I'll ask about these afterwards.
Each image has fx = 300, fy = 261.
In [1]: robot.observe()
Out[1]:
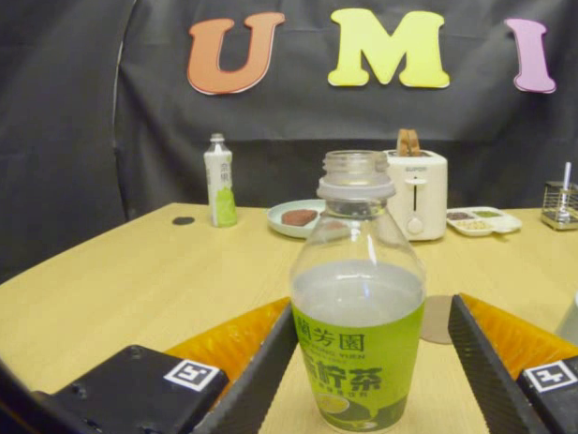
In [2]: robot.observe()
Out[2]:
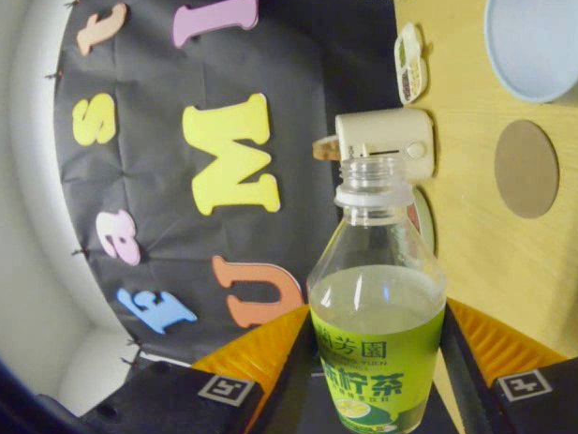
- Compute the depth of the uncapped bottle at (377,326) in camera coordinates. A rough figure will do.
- Approx. 104 mm
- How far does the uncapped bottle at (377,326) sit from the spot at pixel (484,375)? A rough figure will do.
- Approx. 46 mm
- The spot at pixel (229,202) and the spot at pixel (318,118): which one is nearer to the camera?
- The spot at pixel (318,118)
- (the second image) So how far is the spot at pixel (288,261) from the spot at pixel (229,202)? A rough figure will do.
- Approx. 263 mm
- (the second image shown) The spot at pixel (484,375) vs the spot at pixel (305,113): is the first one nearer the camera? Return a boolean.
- True
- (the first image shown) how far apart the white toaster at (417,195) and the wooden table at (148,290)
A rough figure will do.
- Approx. 455 mm
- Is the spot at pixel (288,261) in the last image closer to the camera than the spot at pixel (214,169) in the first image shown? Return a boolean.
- False
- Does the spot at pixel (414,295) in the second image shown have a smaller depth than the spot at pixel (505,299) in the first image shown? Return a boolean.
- True
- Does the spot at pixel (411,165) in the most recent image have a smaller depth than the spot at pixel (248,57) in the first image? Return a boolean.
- True
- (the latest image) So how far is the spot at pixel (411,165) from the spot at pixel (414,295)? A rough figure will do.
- Approx. 381 mm
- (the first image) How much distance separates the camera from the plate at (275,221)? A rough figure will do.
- Approx. 649 mm
